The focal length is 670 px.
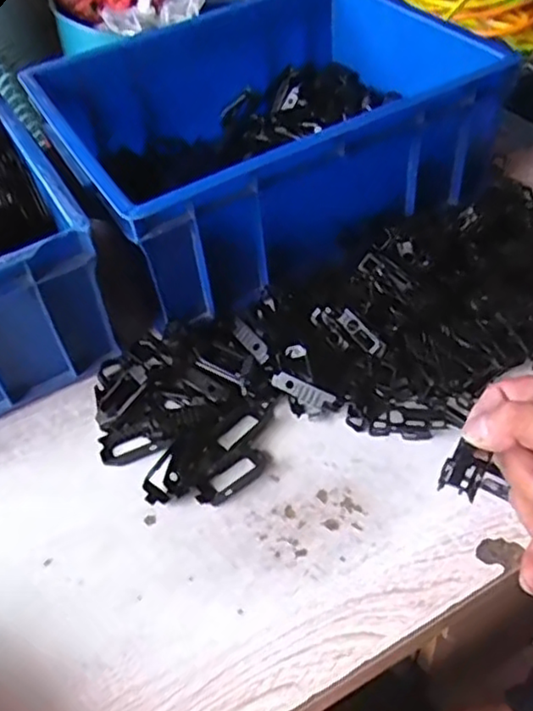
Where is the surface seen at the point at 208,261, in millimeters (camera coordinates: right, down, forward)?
(-42, -68, 485)

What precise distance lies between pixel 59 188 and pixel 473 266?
29.8 cm

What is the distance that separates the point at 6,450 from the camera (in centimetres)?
46.7

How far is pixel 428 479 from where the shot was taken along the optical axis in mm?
420

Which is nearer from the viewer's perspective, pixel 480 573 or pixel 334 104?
pixel 480 573

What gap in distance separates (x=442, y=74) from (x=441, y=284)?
244mm

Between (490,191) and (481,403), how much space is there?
261 mm

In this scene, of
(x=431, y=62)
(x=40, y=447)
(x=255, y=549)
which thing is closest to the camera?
(x=255, y=549)

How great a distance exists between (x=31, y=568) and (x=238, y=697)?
0.480ft

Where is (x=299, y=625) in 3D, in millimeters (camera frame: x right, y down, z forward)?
(18, 148, 371)

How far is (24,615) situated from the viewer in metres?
0.387

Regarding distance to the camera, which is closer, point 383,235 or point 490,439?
point 490,439

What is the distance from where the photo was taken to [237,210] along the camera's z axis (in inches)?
18.57

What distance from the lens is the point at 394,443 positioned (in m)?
0.446

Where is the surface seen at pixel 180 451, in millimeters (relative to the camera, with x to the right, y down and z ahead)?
(-56, 63, 443)

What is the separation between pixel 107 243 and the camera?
0.543 metres

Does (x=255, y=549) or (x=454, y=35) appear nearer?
(x=255, y=549)

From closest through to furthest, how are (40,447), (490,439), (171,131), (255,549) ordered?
(490,439)
(255,549)
(40,447)
(171,131)

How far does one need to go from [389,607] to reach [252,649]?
3.07 inches

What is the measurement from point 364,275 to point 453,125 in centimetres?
15.8

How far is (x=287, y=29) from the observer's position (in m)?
0.673

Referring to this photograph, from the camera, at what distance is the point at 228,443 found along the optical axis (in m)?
0.465

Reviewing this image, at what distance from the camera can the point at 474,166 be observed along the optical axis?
577 mm
